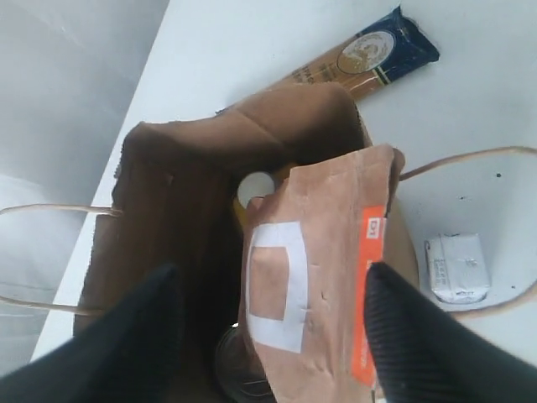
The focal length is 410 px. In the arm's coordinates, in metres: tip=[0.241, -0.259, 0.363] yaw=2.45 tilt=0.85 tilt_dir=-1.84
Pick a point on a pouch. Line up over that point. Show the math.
Pouch: at (323, 311)
Spot straight below the gripper: (345, 315)
Gap right in the image ≈ -0.015 m
Gap up in the image ≈ 0.004 m
Image right, in the arm's axes = (cos(yaw), sin(yaw)) = (cos(2.45), sin(2.45)) = (-0.770, 0.638)
Image up, in the arm's axes = (-sin(yaw), cos(yaw)) = (-0.638, -0.770)
Move = gap right × image right + gap up × image up = -0.015 × (-0.770, 0.638) + 0.004 × (-0.638, -0.770) = (0.009, -0.013) m
Goal = tip + move = (0.241, -0.259) + (0.009, -0.013) = (0.250, -0.272) m
Length of the move = √(0.009² + (-0.013)²) = 0.016 m
Lined up before the move (within 0.02 m)? 0.016 < 0.02, so yes
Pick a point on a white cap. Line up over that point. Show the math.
White cap: at (253, 187)
Spot straight below the gripper: (345, 315)
Gap right in the image ≈ -0.104 m
Gap up in the image ≈ 0.120 m
Image right, in the arm's axes = (cos(yaw), sin(yaw)) = (cos(2.45), sin(2.45)) = (-0.770, 0.638)
Image up, in the arm's axes = (-sin(yaw), cos(yaw)) = (-0.638, -0.770)
Move = gap right × image right + gap up × image up = -0.104 × (-0.770, 0.638) + 0.120 × (-0.638, -0.770) = (0.004, -0.159) m
Goal = tip + move = (0.241, -0.259) + (0.004, -0.159) = (0.245, -0.418) m
Length of the move = √(0.004² + (-0.159)²) = 0.159 m
Lined up before the move (within 0.02 m)? 0.159 ≥ 0.02, so no
